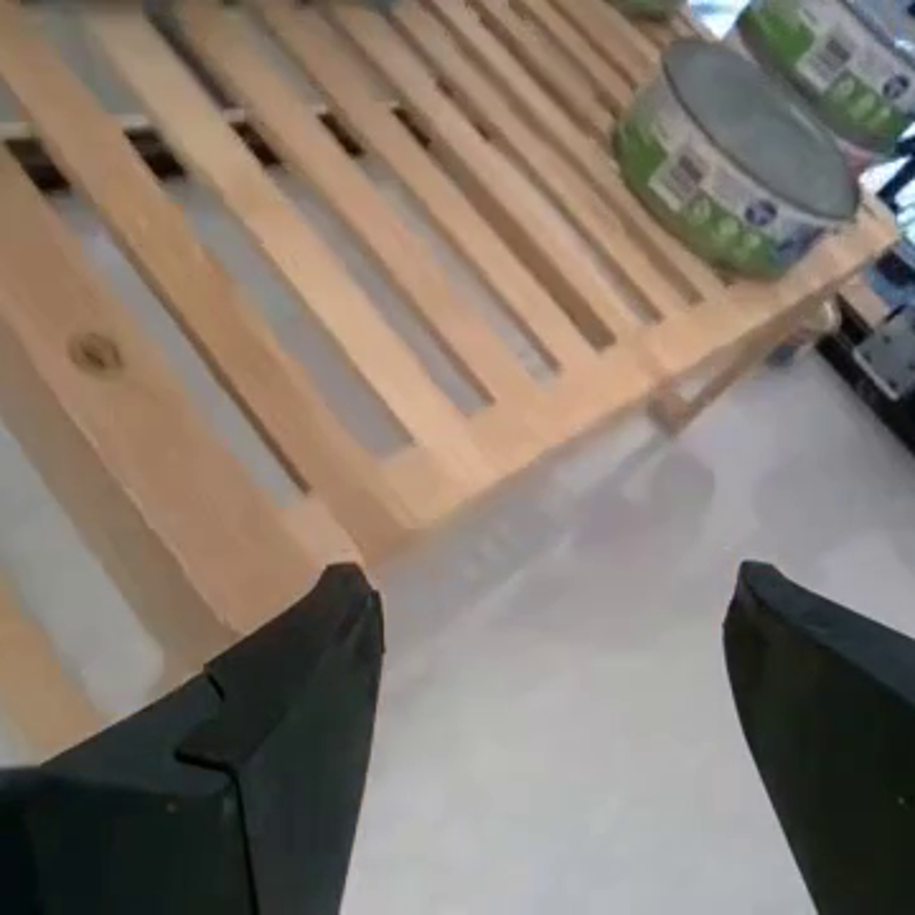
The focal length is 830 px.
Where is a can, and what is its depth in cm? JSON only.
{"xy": [730, 161], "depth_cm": 25.1}
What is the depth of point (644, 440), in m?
0.483
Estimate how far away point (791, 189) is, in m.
0.258
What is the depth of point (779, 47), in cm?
30.6
